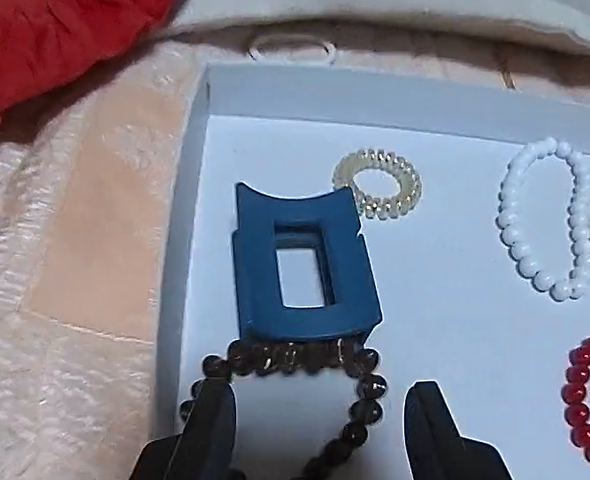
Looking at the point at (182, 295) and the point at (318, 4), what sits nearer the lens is the point at (182, 295).
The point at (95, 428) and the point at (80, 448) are 0.9 centimeters apart.
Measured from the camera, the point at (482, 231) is 25.2 centimeters away.
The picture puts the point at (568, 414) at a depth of 19.3 centimeters.
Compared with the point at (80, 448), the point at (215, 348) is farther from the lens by 3.0 centimeters.
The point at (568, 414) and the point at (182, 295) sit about 16.3 centimeters from each other.
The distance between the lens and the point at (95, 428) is 17.6 centimeters.
